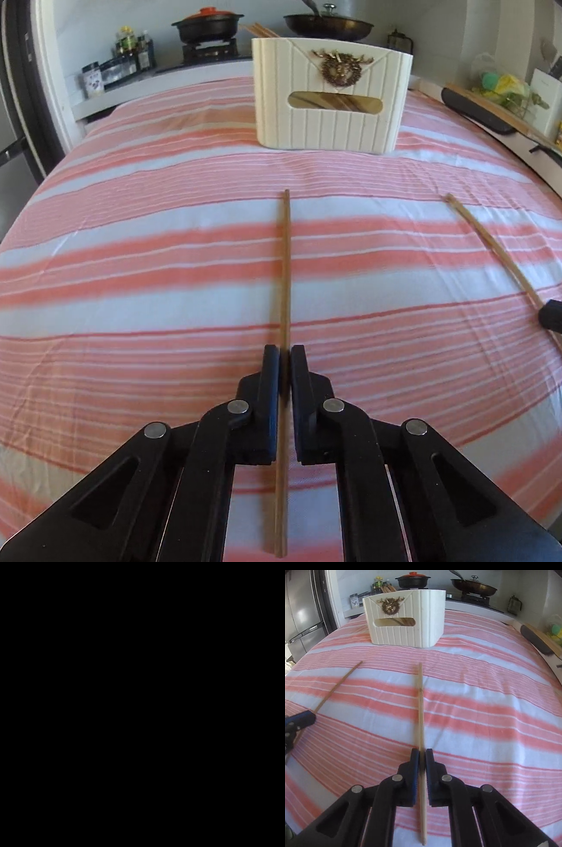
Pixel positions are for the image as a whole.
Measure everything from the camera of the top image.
Prompt: Which one is less deep in the scene, the cream utensil box at (330, 94) or pixel (162, 158)?
Response: cream utensil box at (330, 94)

Prompt: Camera distance of pixel (206, 263) (cm)? Round it. Number only.
Response: 16

Prompt: Tell which is farther away: pixel (57, 232) or pixel (462, 141).
Response: pixel (462, 141)

